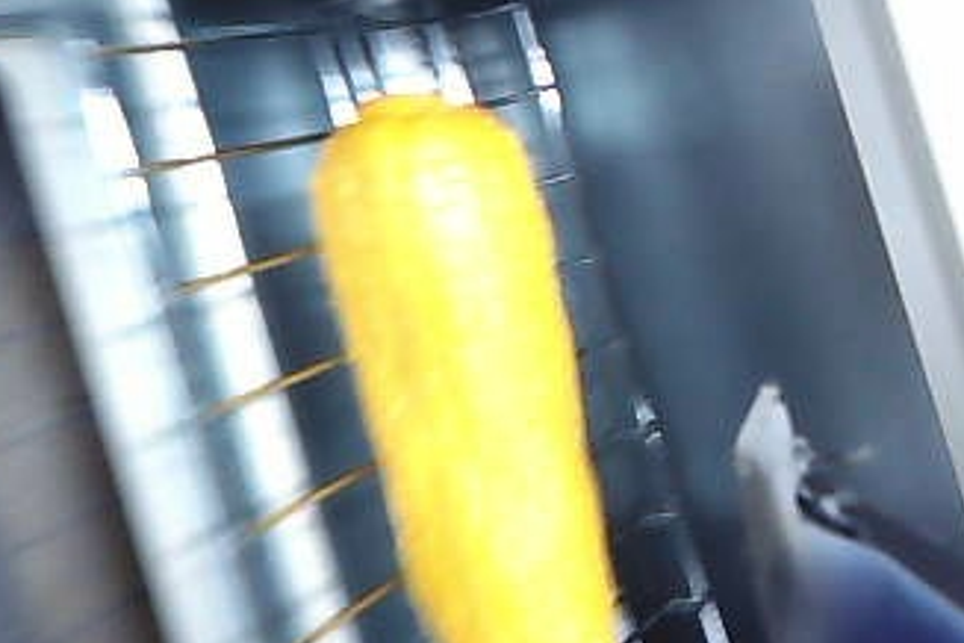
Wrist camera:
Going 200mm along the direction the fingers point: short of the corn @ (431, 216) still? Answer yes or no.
No.

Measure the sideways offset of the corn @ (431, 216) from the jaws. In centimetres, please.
right 2.3

